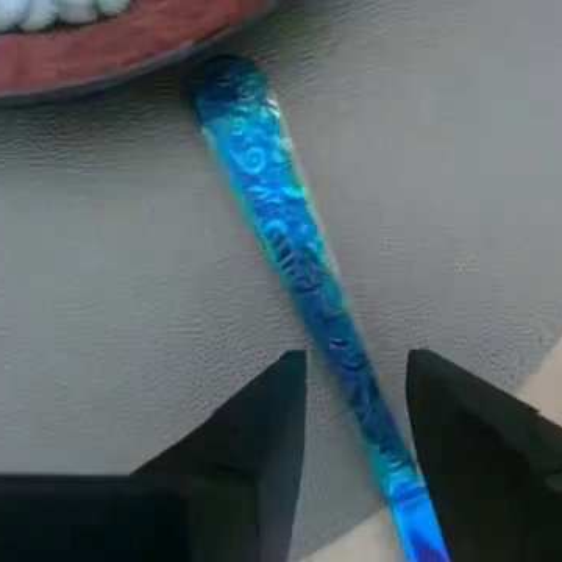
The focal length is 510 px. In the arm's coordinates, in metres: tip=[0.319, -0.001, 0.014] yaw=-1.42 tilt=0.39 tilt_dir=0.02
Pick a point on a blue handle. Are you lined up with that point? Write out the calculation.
Blue handle: at (292, 267)
Where the gripper would land: (347, 361)
Error right in the picture ~ -0.014 m
Error up in the picture ~ 0.023 m
Picture right, in the arm's axes = (cos(yaw), sin(yaw)) = (cos(-1.42), sin(-1.42)) = (0.150, -0.989)
Picture up, in the arm's axes = (-sin(yaw), cos(yaw)) = (0.989, 0.150)
Move = error right * picture right + error up * picture up = -0.014 * (0.150, -0.989) + 0.023 * (0.989, 0.150) = (0.021, 0.017) m
New position = tip + move = (0.319, -0.001) + (0.021, 0.017) = (0.340, 0.016) m
Length of the move = sqrt(0.021**2 + 0.017**2) = 0.027 m
Lined up (within 0.02 m)? 0.027 >= 0.02, so no
